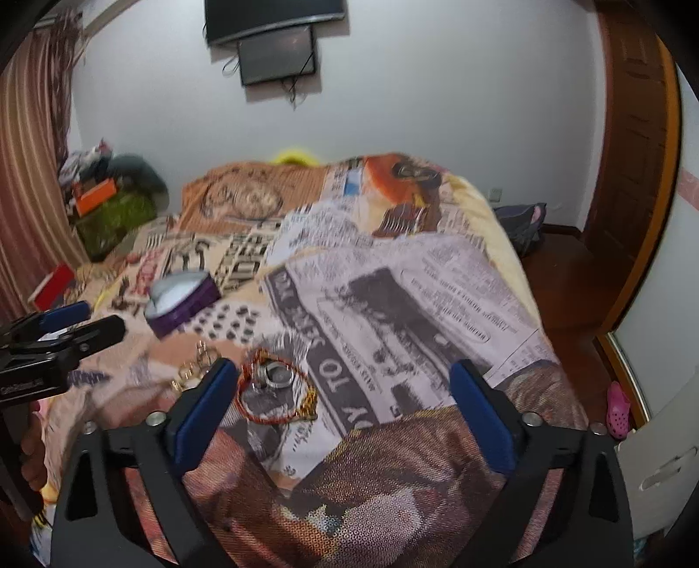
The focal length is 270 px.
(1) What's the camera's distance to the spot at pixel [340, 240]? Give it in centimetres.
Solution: about 34.8 centimetres
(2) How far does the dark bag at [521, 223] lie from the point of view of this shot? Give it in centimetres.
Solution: about 122.6 centimetres
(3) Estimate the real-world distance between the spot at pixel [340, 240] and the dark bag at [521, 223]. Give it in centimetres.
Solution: about 137.1 centimetres
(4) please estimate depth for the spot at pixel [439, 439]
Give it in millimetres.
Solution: about 147 millimetres
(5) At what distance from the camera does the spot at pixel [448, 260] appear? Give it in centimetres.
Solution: about 33.3 centimetres
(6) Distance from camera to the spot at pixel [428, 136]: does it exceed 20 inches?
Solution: yes
